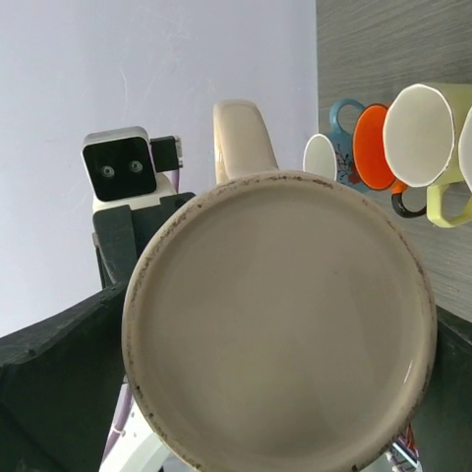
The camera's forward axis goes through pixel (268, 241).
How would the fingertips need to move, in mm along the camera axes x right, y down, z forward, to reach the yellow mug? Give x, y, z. (131, -124, 182)
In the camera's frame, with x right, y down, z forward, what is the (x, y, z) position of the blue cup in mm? (69, -99, 500)
